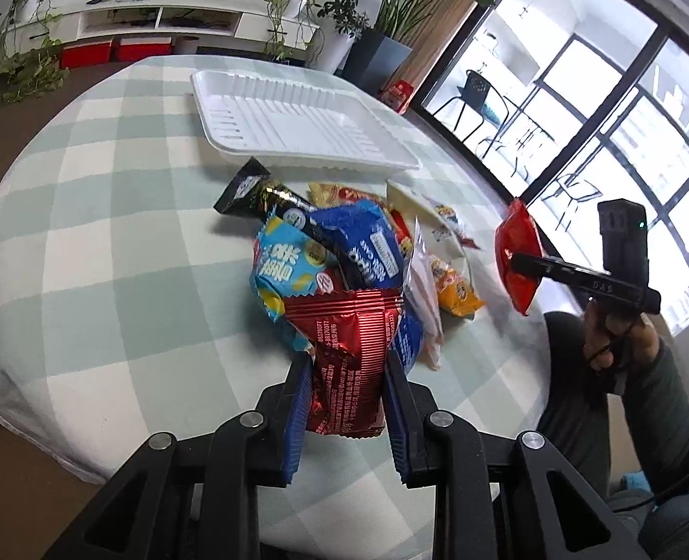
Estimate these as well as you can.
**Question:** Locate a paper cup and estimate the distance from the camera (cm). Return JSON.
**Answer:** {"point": null, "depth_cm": null}

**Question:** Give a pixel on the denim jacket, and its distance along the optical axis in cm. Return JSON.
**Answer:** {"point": null, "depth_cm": null}

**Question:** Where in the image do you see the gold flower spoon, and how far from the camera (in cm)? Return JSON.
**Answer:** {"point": null, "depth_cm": null}

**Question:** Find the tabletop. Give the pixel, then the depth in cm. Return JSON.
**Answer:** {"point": [106, 242], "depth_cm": 16.2}

